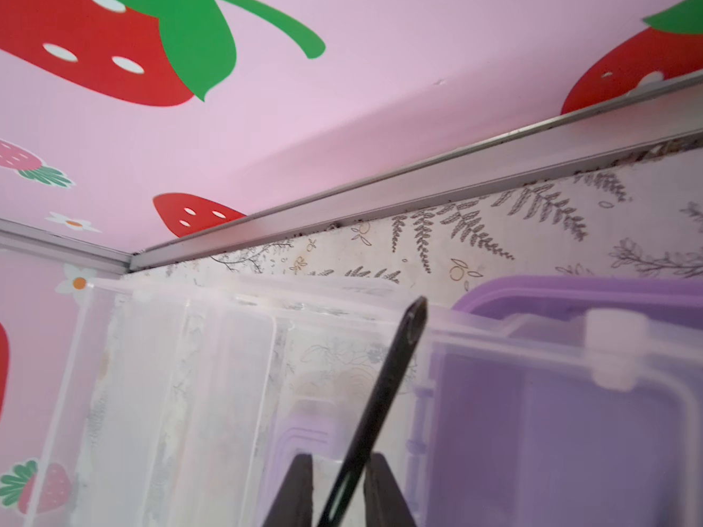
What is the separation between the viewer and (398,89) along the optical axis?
18.7 cm

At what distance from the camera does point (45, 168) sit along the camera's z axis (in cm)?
32.5

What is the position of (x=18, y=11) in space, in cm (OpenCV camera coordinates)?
(-16.2, -11.4, 17.0)

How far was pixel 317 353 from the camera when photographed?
238mm

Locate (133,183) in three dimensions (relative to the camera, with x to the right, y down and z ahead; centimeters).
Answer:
(-20.8, -7.1, 33.6)

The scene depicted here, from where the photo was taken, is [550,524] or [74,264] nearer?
[550,524]

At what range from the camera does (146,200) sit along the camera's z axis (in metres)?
0.367

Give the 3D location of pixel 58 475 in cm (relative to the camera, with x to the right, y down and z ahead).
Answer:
(-44.1, 29.9, 51.4)

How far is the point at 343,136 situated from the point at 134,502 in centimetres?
39.2

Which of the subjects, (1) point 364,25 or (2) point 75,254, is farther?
(2) point 75,254

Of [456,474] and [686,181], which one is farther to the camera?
[456,474]

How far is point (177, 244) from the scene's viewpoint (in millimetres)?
465

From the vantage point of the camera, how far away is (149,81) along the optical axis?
0.673ft

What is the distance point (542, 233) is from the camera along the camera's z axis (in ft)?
0.547

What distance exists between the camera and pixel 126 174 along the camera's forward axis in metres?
0.319

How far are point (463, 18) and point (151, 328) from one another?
1.422 feet

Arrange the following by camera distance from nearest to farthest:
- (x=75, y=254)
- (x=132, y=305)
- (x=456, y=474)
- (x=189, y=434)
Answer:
(x=456, y=474) < (x=189, y=434) < (x=132, y=305) < (x=75, y=254)

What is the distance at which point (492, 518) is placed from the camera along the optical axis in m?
0.150

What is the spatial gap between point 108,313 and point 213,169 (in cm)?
44.1

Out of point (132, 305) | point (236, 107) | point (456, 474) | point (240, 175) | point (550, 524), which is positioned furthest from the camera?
point (132, 305)

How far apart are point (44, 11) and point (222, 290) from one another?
0.217m

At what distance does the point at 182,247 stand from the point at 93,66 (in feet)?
0.899

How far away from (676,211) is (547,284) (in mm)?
50
